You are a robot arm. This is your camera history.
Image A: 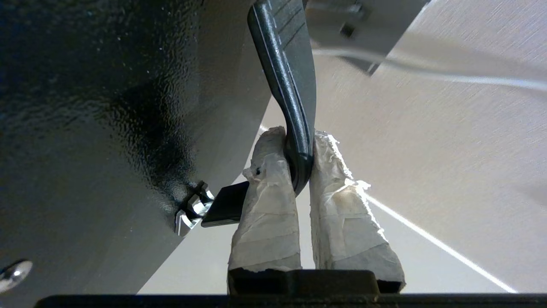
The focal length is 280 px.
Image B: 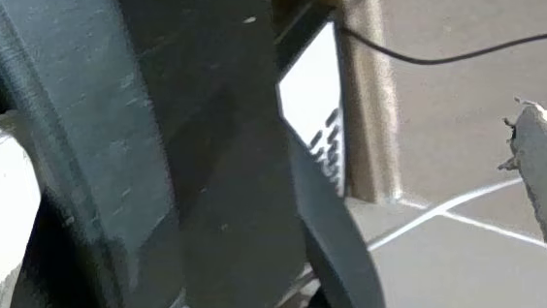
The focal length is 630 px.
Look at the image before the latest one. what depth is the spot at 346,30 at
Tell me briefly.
The depth of the spot at 346,30 is 27.9 centimetres.
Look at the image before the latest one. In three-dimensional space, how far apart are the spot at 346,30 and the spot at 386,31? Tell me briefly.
Measured in 3D, the distance from the spot at 346,30 to the spot at 386,31 is 4.1 centimetres.
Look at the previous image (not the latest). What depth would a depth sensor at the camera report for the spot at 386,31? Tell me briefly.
The estimated depth of the spot at 386,31 from the camera is 25.4 centimetres.
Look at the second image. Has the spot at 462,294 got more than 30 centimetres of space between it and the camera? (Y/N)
Y
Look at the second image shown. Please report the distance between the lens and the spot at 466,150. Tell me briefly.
The z-distance from the camera to the spot at 466,150 is 49.4 centimetres.
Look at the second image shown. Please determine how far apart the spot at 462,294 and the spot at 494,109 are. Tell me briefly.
The distance from the spot at 462,294 to the spot at 494,109 is 14.2 centimetres.
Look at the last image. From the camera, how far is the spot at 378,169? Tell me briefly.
From where the picture was taken, the spot at 378,169 is about 53.8 centimetres away.
